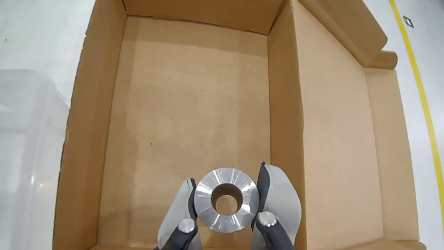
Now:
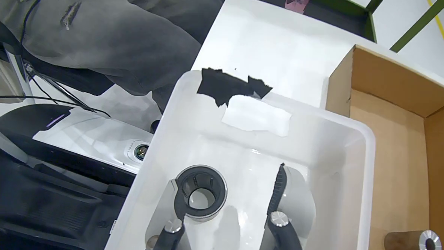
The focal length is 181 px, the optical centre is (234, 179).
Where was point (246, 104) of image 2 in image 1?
out of view
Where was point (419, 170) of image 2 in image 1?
[255, 104]
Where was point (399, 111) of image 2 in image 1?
[228, 34]
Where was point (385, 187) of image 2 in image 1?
[204, 136]
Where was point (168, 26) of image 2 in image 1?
out of view
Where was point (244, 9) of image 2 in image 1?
out of view
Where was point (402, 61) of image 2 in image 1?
out of view
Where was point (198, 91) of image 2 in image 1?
out of view
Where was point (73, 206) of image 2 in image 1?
out of view
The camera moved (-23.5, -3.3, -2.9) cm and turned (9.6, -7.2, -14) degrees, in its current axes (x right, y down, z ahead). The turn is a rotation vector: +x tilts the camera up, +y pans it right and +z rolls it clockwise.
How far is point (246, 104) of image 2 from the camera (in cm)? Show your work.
Match in image 1: out of view, so can't triangulate
Estimated depth ≈ 18.6 cm
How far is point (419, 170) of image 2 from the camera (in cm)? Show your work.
Match in image 1: (255, 104)
Lens distortion: too large to triangulate
Estimated depth ≈ 28.4 cm
